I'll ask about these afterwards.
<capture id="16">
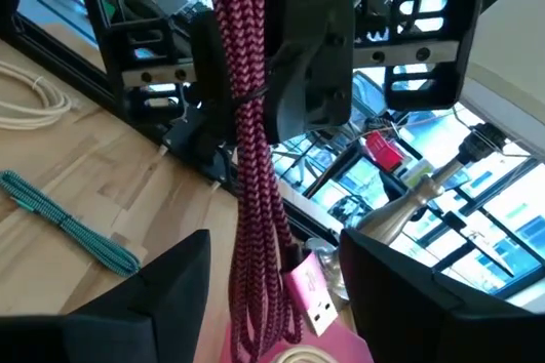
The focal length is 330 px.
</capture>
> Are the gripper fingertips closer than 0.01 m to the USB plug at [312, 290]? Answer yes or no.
No
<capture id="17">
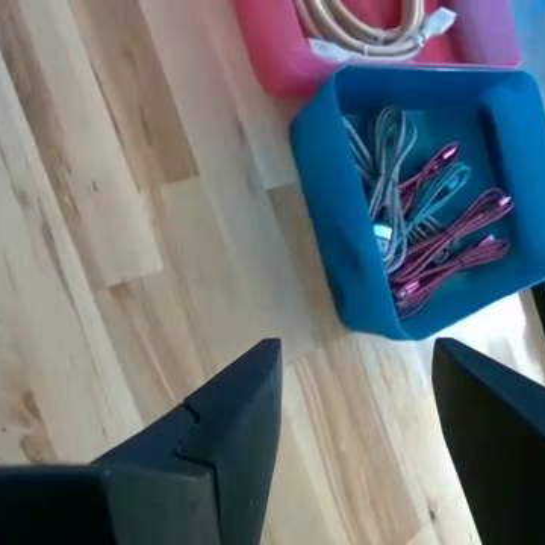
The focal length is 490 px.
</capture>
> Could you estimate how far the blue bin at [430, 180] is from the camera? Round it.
About 0.42 m
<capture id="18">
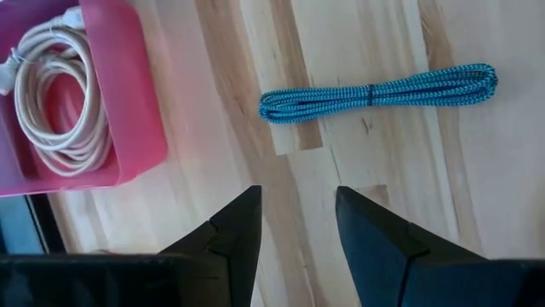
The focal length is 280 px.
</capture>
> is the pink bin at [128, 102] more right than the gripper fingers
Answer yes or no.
No
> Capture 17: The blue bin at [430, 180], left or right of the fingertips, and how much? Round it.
Right: 0.08 m
